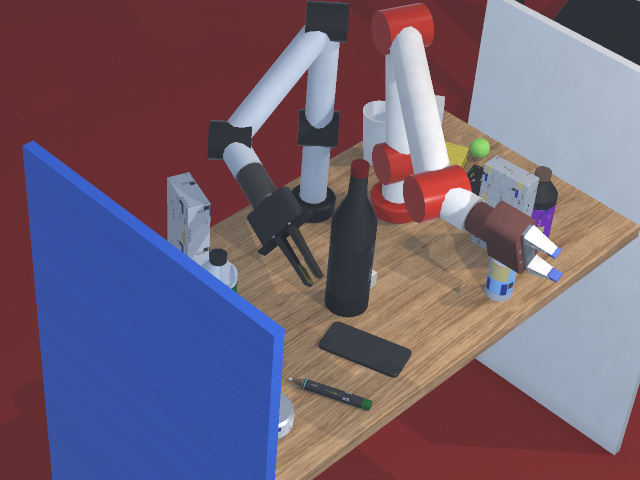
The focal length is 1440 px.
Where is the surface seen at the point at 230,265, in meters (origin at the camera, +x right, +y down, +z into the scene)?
(-0.148, 0.042, 2.380)

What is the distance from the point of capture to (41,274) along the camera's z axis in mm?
2323

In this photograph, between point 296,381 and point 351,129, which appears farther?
point 351,129

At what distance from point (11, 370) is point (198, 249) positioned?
1098 mm

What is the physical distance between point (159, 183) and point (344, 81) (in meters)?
0.745

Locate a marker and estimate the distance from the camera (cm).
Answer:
[333,393], 230.4 cm

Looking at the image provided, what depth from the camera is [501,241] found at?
7.162ft

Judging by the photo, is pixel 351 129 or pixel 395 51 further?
pixel 351 129

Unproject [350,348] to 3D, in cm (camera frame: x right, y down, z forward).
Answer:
(5.1, 18.1, 239.4)

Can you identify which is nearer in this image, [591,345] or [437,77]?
[591,345]

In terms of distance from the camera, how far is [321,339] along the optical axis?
94.75 inches

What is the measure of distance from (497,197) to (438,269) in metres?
0.167

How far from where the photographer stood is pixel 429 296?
2516mm

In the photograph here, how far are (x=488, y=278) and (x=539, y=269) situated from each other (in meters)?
0.280

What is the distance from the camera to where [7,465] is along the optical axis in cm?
315.5

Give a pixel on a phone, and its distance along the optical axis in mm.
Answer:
[365,349], 2395 mm

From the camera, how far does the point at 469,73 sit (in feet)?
14.566

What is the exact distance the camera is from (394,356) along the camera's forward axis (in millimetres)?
2386

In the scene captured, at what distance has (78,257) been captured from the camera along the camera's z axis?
2202 mm
